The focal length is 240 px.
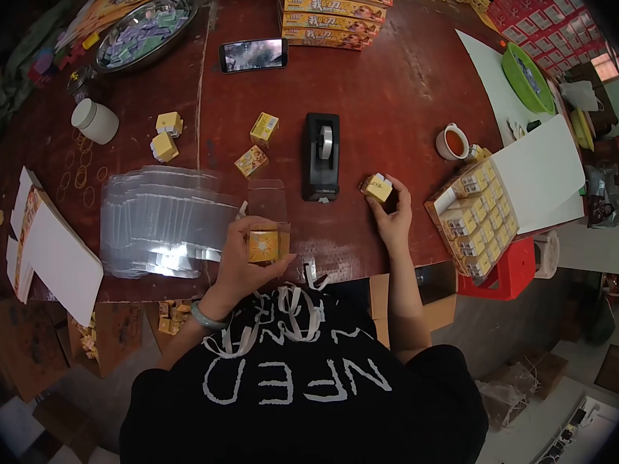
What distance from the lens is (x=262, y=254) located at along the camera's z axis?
0.341 meters

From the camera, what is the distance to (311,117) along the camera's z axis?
377 millimetres

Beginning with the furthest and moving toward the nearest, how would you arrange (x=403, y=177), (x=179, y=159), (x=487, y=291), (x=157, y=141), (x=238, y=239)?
(x=487, y=291), (x=403, y=177), (x=179, y=159), (x=157, y=141), (x=238, y=239)

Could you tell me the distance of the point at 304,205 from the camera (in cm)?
44.3

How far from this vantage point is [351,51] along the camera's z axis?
0.454 meters

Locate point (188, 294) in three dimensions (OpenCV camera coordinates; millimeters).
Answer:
(-233, 120, 406)

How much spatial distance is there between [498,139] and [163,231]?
35.53 inches

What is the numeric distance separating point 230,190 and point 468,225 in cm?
46.8

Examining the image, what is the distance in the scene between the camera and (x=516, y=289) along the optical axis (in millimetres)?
731

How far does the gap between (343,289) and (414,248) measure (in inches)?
6.76

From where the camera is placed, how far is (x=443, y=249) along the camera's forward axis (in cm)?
48.4

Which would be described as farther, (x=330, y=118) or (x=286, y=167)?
(x=286, y=167)

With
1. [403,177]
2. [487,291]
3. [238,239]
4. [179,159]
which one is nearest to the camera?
[238,239]

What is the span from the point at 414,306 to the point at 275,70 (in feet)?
1.821

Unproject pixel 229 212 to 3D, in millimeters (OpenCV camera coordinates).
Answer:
(-147, -36, 416)

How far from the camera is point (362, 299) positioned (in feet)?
1.656

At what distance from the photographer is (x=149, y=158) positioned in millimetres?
385

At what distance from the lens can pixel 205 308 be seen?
32.1 cm

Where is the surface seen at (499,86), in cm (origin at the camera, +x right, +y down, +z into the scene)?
(67.8, -52.1, 51.3)

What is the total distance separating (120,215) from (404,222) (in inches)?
21.32

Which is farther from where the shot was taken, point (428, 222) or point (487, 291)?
point (487, 291)

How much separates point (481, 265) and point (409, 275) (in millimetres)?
187
